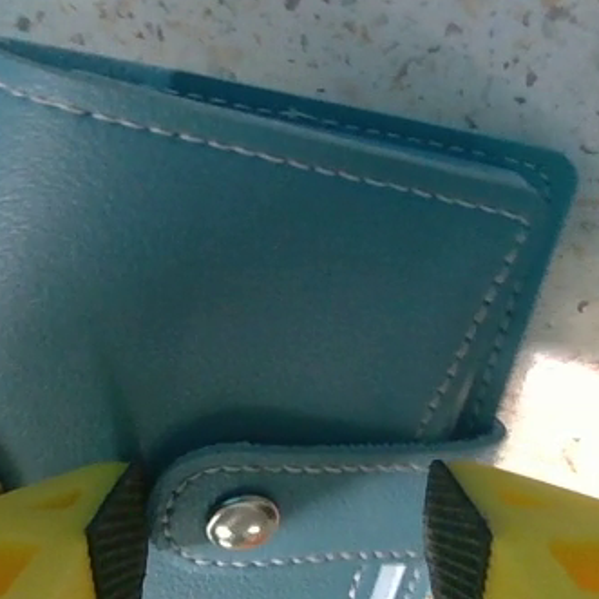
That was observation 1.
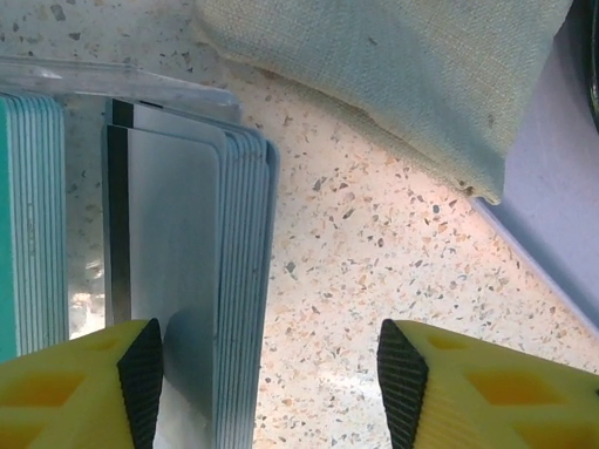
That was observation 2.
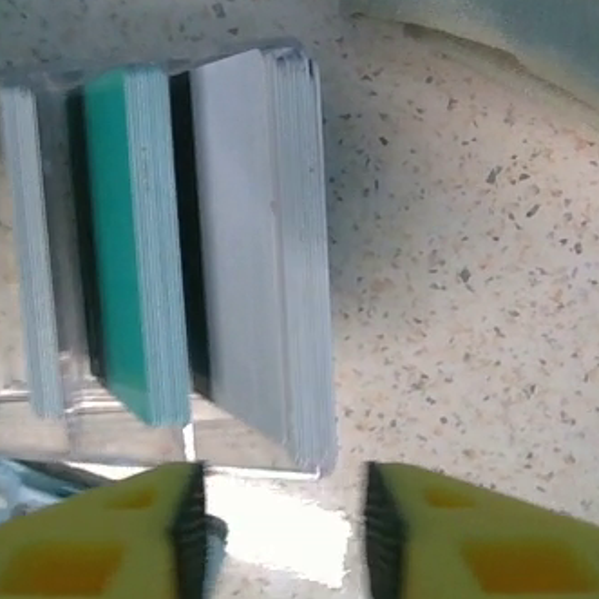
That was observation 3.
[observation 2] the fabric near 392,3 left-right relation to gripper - right
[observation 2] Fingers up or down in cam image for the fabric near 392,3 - up
